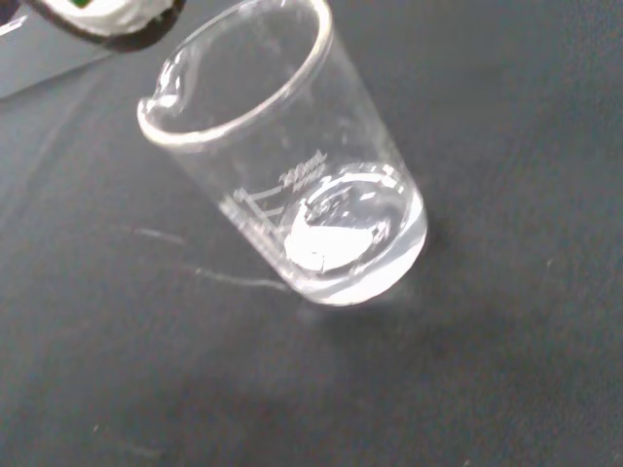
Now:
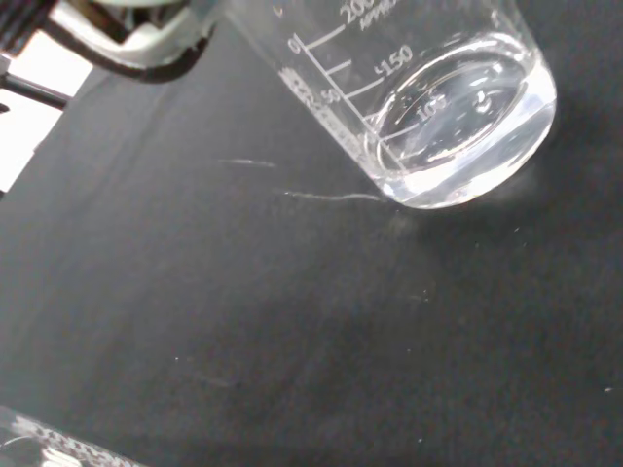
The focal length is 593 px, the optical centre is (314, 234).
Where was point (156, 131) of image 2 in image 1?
[44, 181]
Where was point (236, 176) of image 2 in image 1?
[142, 246]
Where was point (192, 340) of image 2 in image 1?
[109, 410]
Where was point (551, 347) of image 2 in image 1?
[425, 430]
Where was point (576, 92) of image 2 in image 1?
[439, 220]
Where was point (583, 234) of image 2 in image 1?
[446, 340]
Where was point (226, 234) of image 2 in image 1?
[137, 306]
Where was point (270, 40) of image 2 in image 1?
[218, 186]
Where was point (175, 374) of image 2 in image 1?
[95, 443]
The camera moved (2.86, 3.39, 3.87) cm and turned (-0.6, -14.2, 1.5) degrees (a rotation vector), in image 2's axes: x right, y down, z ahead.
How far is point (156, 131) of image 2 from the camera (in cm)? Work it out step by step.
Match in image 1: (44, 181)
Lens distortion: small
Without the rotation = (44, 181) rotated by (0.6, 14.2, -1.5) degrees = (205, 184)
Disparity in y = 184 - 131 = 53 px
Pixels from centre = 184 - 234 = -50 px
Depth = (focal length · move down - pixels from centre · move ahead) / disparity = (593 · 3.39 - (-50) · 3.87) / 53 = (2010.27 - (-193.5)) / 53 = 2203.77 / 53 = 41.6 cm
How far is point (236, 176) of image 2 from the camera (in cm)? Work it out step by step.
Match in image 1: (142, 246)
Lens distortion: small
Without the rotation = (142, 246) rotated by (0.6, 14.2, -1.5) degrees = (294, 242)
Disparity in y = 242 - 176 = 66 px
Pixels from centre = 242 - 234 = 8 px
Depth = (focal length · move down - pixels from centre · move ahead) / disparity = (593 · 3.39 - 8 · 3.87) / 66 = (2010.27 - 30.96) / 66 = 1979.31 / 66 = 30.0 cm
